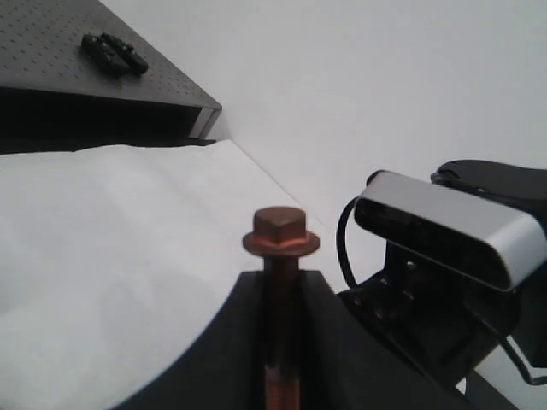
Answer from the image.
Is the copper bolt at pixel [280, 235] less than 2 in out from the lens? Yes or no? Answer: no
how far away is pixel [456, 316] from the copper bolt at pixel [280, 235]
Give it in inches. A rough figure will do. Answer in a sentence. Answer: They're about 6 in apart.
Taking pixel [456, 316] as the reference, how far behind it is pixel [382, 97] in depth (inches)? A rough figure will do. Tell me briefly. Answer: 21 in more distance.
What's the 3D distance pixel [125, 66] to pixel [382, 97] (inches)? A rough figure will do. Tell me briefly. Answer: About 17 in apart.
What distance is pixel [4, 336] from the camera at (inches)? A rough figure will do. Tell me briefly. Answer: 12 in, roughly.
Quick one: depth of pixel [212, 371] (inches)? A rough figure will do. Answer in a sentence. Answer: I'd estimate 3 in.
